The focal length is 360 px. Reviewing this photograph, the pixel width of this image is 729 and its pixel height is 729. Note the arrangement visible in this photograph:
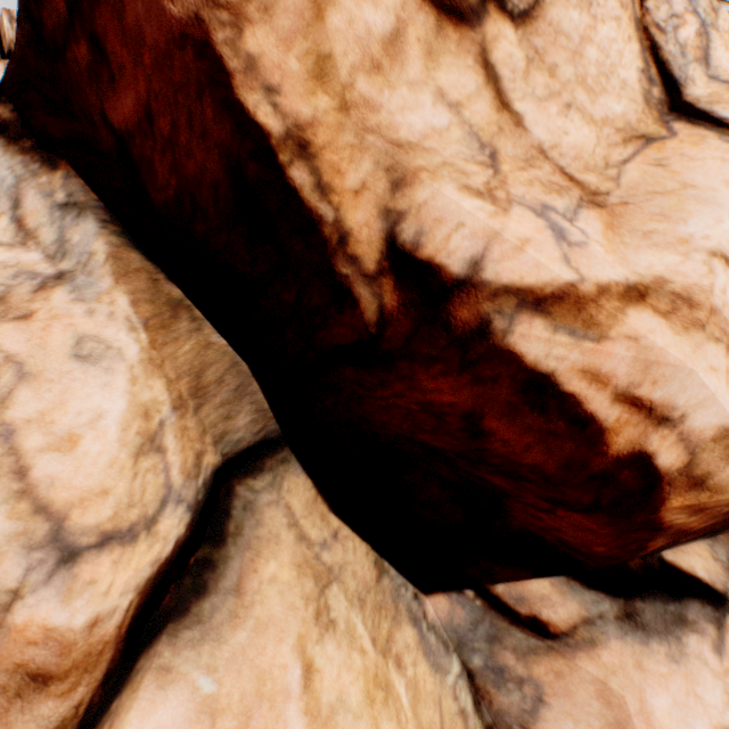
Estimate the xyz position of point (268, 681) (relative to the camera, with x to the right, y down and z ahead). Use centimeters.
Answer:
(-85, 280, 322)

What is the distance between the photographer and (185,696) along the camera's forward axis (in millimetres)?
2887

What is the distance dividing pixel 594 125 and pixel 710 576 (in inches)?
217

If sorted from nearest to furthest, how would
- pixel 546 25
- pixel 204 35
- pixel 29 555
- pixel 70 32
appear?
pixel 29 555 → pixel 204 35 → pixel 70 32 → pixel 546 25

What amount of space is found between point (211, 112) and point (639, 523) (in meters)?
5.33

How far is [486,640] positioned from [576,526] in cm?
199

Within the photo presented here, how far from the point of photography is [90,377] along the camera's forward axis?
2.92 m

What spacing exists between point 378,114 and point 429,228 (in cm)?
112

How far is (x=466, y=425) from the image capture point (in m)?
3.58

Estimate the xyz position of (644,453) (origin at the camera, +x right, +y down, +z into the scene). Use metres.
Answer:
(2.46, 0.79, 3.21)

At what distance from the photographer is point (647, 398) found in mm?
3086

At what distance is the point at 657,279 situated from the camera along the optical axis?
3.44 m

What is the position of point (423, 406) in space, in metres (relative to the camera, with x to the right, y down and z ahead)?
(0.61, 0.43, 3.76)

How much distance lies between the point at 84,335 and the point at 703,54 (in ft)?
28.3

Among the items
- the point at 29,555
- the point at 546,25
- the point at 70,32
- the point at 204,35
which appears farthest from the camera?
the point at 546,25

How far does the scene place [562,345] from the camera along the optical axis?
10.2 feet

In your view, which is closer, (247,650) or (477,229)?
(477,229)

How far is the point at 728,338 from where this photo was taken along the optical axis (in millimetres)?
3342

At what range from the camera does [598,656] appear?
154 inches

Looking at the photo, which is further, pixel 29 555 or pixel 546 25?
pixel 546 25

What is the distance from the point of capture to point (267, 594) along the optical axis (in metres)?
3.63

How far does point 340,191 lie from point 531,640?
530 cm
